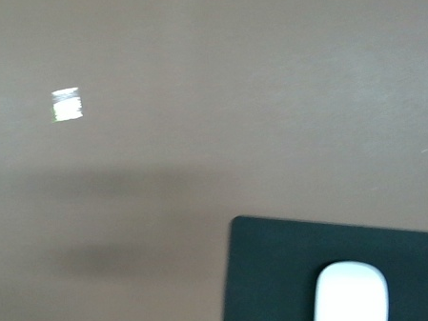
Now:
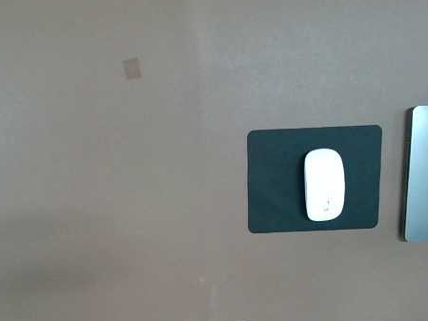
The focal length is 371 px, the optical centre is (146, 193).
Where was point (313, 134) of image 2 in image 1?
[341, 236]
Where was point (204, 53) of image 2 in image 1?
[172, 87]
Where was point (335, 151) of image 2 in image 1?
[376, 270]
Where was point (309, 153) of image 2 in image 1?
[329, 267]
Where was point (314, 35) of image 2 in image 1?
[363, 72]
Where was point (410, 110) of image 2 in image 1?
out of view
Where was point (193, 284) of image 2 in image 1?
out of view
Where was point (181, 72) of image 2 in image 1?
[135, 114]
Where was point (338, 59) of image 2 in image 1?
[405, 117]
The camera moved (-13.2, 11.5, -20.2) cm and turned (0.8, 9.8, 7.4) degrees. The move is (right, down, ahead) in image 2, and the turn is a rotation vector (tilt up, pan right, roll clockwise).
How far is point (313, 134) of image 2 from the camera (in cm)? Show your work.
Same point in image 1: (341, 236)
Lens distortion: small
Corrected for the turn = (341, 236) rotated by (-0.8, -9.8, -7.4) degrees = (270, 218)
Shift in y = 218 - 134 = 84 px
Pixels from centre = 218 - 193 = 25 px
Depth = (focal length * move down - pixels from centre * move ahead) / shift = (371 * 11.5 - 25 * (-20.2)) / 84 = (4266.5 - (-505)) / 84 = 4771.5 / 84 = 56.8 cm
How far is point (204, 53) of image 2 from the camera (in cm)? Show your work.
Same point in image 1: (172, 87)
Lens distortion: small
Corrected for the turn = (172, 87) rotated by (-0.8, -9.8, -7.4) degrees = (95, 94)
Shift in x = 95 - 204 = -109 px
Pixels from centre = 95 - 146 = -51 px
Depth = (focal length * move right - pixels from centre * move ahead) / shift = (371 * (-13.2) - (-51) * (-20.2)) / (-109) = (-4897.2 - 1030.2) / (-109) = -5927.4 / (-109) = 54.4 cm
